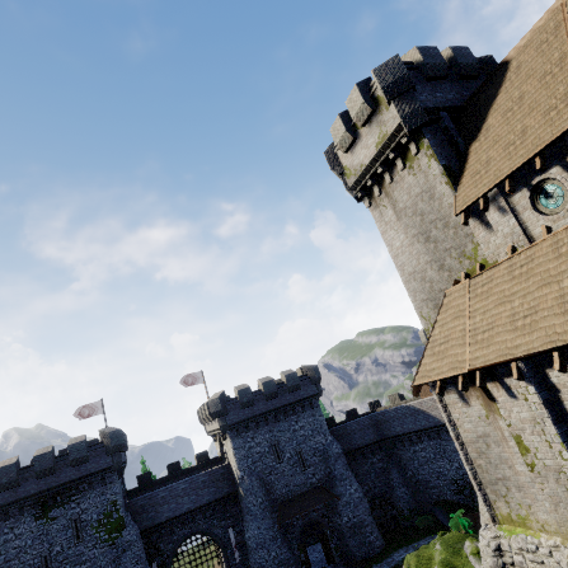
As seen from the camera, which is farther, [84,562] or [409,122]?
[84,562]

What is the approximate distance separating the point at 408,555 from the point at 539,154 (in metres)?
26.4

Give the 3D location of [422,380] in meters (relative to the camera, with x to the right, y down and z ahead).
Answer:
(5.80, 4.01, 17.43)

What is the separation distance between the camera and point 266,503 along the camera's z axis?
37.3 meters

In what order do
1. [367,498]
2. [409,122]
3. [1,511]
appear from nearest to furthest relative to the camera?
[409,122]
[1,511]
[367,498]

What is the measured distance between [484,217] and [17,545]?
39335 millimetres

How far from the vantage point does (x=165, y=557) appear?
121ft

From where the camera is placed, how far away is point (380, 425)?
44.1m

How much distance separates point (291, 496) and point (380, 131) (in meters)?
33.0

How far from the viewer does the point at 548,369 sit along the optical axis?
12.7m

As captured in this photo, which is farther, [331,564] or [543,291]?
[331,564]

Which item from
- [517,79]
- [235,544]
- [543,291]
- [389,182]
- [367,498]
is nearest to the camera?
[543,291]

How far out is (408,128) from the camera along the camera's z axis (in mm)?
18911

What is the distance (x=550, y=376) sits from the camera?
12.7 metres

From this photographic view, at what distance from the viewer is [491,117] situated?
17.3 meters

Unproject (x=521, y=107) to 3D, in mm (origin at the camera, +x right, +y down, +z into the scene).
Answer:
(9094, -6811, 15485)

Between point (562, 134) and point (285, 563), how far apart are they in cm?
3747

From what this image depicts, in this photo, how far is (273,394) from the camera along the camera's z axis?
133ft

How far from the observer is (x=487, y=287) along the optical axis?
15.3 metres

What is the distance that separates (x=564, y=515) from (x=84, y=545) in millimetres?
34027

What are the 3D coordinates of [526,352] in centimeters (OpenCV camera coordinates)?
(740, 206, 1270)

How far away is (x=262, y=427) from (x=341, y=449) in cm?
841

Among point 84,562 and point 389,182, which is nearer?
point 389,182
